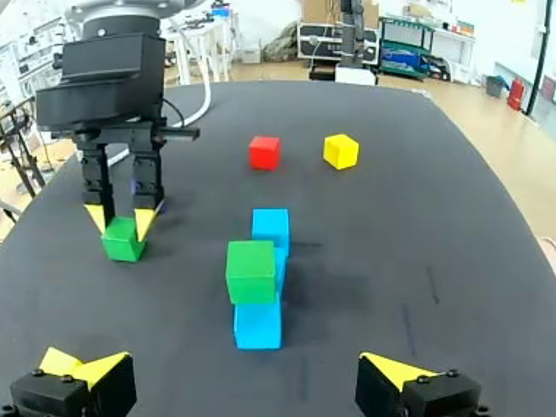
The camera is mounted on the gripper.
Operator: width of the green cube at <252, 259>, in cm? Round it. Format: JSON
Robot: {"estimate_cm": 3}
